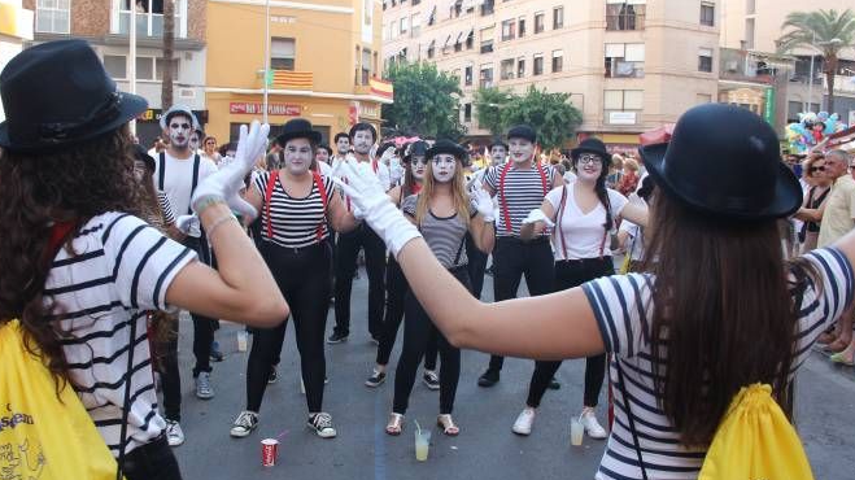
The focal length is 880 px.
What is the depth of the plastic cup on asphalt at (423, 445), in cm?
565.6
